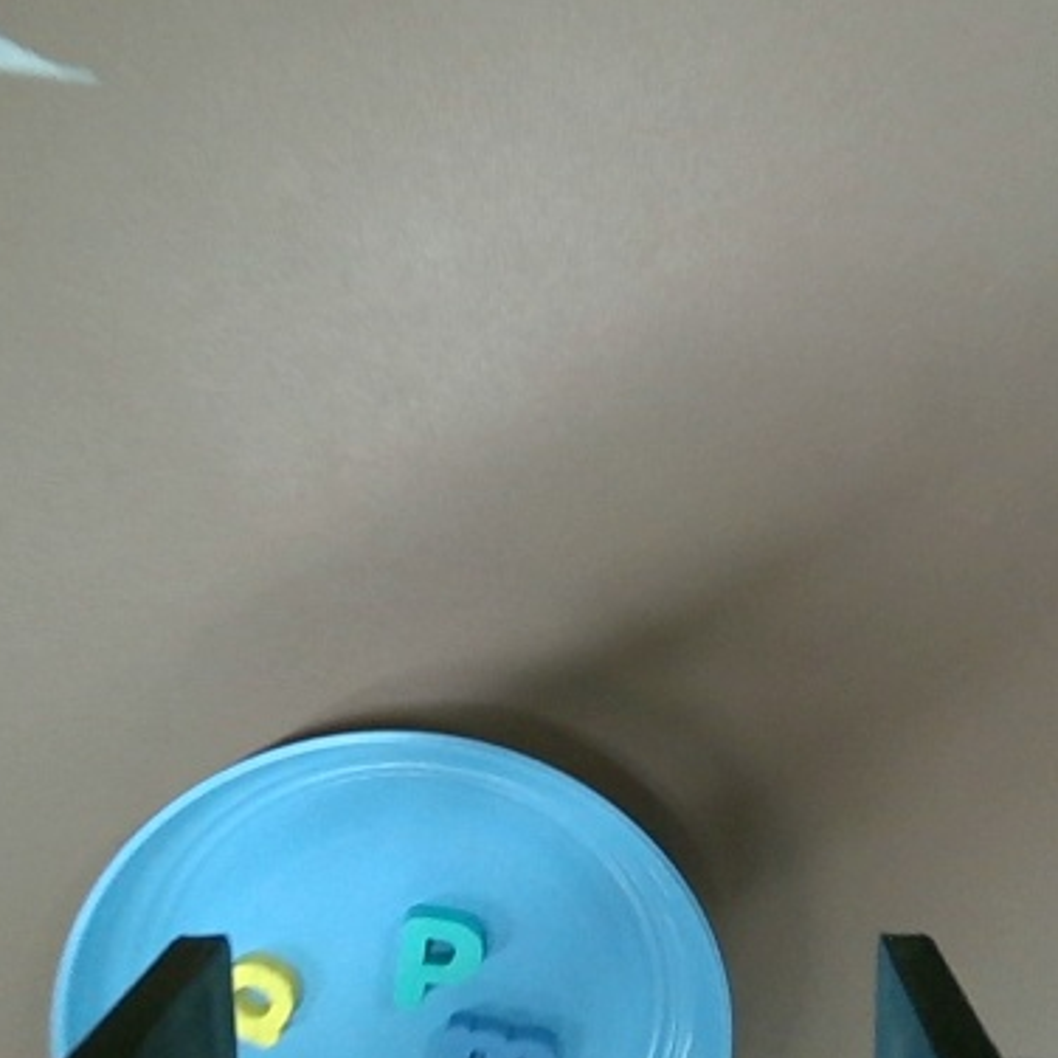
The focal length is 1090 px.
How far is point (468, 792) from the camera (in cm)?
32.2
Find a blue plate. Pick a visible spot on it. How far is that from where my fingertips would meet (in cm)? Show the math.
Where the fingertips would meet: pixel (559, 959), depth ≈ 16.4 cm
Blue plate: pixel (496, 969), depth ≈ 33.7 cm
Ahead = object depth - fingertip depth = 33.7 - 16.4 = 17.3 cm
Right of the fingertips ≈ -3.0 cm
Down from the fingertips ≈ 6.9 cm
Total distance = √(ahead² + right² + down²) = √(17.3² + (-3.0)² + 6.9²) = 18.9 cm
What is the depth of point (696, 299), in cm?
31.4
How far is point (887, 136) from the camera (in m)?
0.309
